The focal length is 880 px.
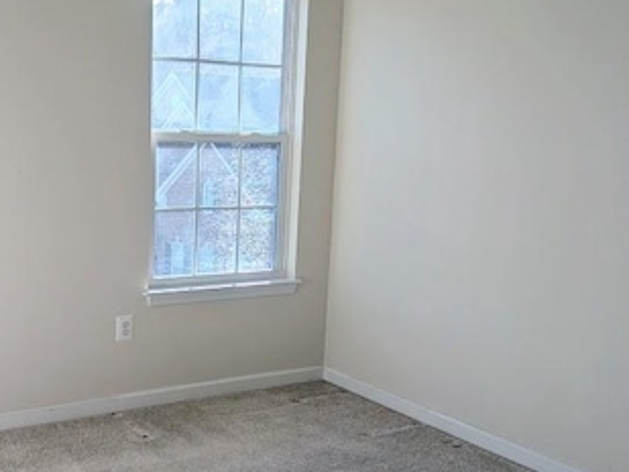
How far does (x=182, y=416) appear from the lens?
4.10 metres

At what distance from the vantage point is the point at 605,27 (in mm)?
3391

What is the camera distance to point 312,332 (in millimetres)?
4753

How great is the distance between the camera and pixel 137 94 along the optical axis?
395 cm

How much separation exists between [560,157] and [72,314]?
218 centimetres

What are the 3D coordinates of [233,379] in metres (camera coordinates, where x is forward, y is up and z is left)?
(4.48, -0.74, 0.42)

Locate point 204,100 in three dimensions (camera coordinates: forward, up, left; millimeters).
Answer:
(4233, 651, 532)

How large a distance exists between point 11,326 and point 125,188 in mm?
802

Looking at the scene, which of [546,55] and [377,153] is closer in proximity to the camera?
[546,55]

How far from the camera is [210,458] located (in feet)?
11.8

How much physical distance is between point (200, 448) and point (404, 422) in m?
1.02

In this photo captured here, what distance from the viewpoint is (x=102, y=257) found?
3958 mm

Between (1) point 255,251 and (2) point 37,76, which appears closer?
(2) point 37,76

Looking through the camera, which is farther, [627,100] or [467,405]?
[467,405]

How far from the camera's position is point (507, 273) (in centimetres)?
380

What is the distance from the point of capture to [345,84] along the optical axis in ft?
15.0

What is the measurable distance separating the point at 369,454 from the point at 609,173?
4.87 feet

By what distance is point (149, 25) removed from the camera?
12.9 feet

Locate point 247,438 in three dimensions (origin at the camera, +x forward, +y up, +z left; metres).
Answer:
(3.86, -0.89, 0.30)

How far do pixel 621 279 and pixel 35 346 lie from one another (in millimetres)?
2431

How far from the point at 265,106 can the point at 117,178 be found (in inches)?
35.6
